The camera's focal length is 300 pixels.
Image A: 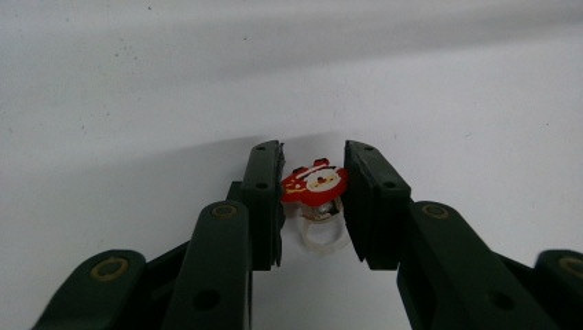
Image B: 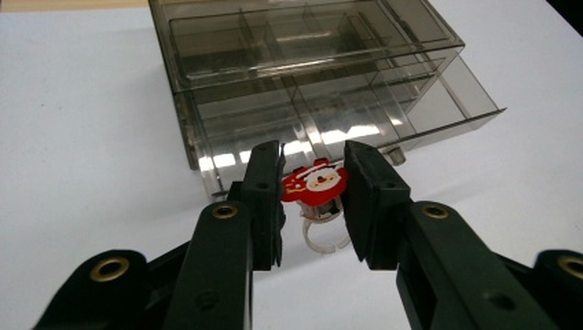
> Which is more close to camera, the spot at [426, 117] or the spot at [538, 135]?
the spot at [426, 117]
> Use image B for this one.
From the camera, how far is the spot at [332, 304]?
23.2 centimeters
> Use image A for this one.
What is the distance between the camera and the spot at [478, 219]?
12.8 centimeters
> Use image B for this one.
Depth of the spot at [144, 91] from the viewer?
28.7 centimeters
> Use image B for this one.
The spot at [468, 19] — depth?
44.5 centimeters
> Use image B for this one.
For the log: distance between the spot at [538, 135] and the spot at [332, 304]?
33.4 centimeters
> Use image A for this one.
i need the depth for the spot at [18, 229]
8.9 centimeters
